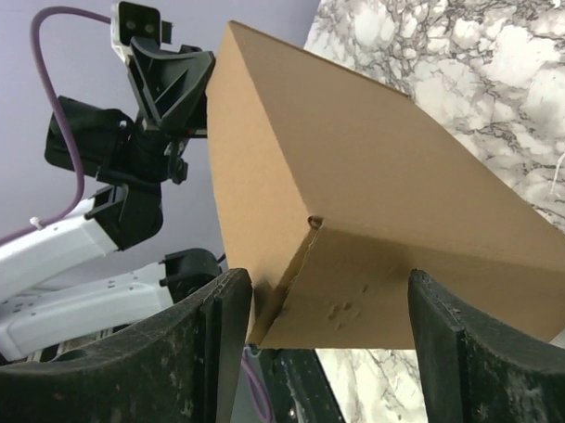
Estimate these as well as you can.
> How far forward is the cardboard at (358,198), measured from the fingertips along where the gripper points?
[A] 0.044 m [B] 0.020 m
B
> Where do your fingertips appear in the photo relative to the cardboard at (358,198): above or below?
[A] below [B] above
A
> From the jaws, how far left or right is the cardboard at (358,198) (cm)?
Right by 1.1 cm.
